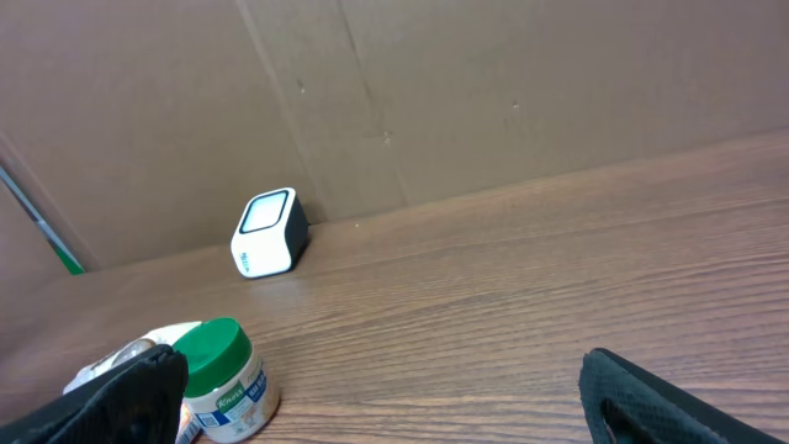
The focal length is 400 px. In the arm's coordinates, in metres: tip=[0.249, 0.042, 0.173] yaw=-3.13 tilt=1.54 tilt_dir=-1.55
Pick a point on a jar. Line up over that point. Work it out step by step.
Jar: pixel (231, 395)
Spot straight below the gripper: below the image
Gap right in the image ≈ -0.174 m
Gap up in the image ≈ 0.146 m
Image right, in the arm's axes = (cos(yaw), sin(yaw)) = (cos(-3.13), sin(-3.13)) = (-1.000, -0.012)
Image up, in the arm's axes = (-sin(yaw), cos(yaw)) = (0.012, -1.000)
Move = gap right × image right + gap up × image up = -0.174 × (-1.000, -0.012) + 0.146 × (0.012, -1.000) = (0.176, -0.144) m
Goal = tip + move = (0.249, 0.042) + (0.176, -0.144) = (0.425, -0.102) m
Distance to move = √(0.176² + (-0.144)²) = 0.227 m
Already lined up (within 0.02 m)? 0.227 ≥ 0.02, so no
